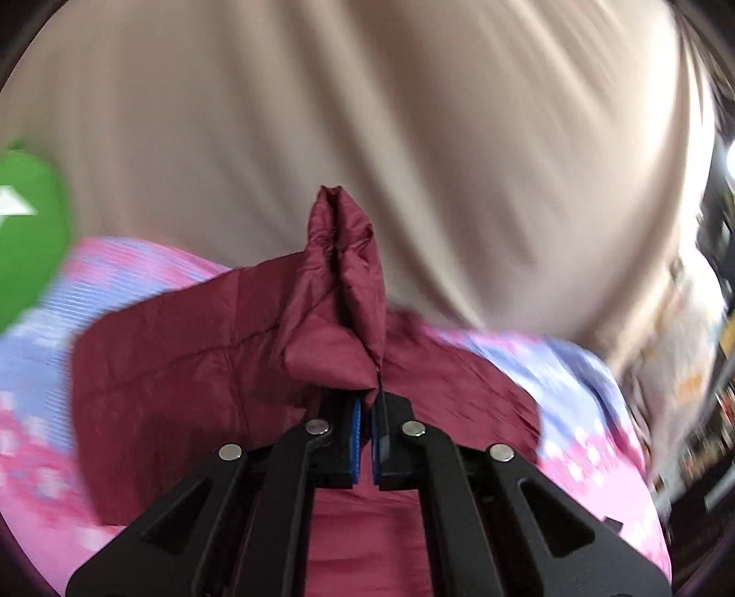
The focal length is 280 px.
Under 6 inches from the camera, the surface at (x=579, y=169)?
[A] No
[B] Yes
A
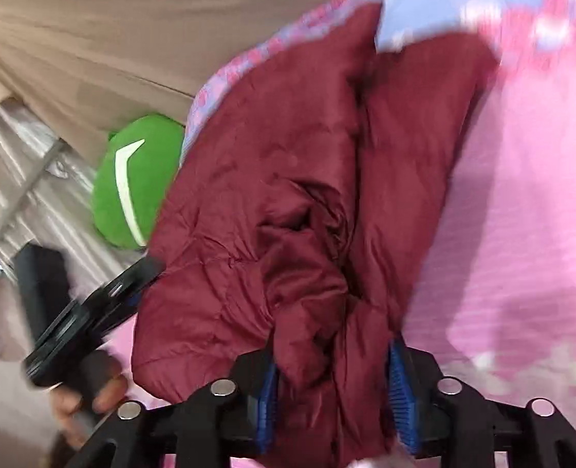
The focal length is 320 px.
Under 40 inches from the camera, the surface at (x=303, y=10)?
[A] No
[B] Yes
B
